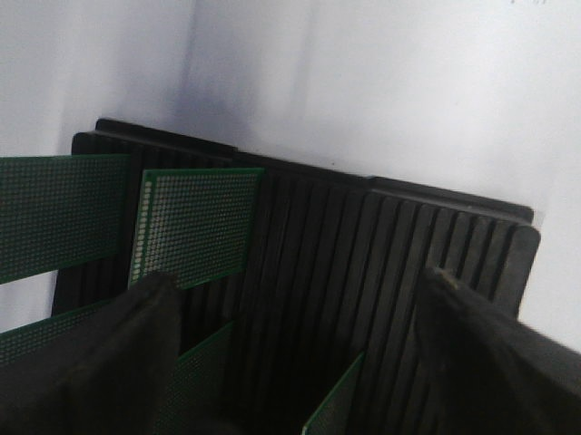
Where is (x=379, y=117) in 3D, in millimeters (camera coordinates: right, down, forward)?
(53, -48, 267)

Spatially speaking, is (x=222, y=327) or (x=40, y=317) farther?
(x=40, y=317)

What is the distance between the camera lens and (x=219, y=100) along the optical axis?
280mm

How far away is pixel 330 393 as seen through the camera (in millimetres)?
208

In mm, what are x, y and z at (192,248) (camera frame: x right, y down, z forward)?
(-47, 25, 213)

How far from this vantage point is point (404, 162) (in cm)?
26.7

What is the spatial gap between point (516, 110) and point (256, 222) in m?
0.162

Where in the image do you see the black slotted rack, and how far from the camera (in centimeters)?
(363, 263), 24.4 centimeters

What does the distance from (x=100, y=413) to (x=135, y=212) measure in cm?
19.3

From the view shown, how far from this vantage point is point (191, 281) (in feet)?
0.713

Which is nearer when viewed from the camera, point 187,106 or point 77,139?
point 77,139

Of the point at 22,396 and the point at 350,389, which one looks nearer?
the point at 22,396

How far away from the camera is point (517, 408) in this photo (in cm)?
7.5

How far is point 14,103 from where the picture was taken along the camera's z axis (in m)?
0.300

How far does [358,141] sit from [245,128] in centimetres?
7.1

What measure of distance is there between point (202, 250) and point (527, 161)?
0.189 m

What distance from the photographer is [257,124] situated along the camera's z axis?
0.278 meters

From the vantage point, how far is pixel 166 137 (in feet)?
0.932
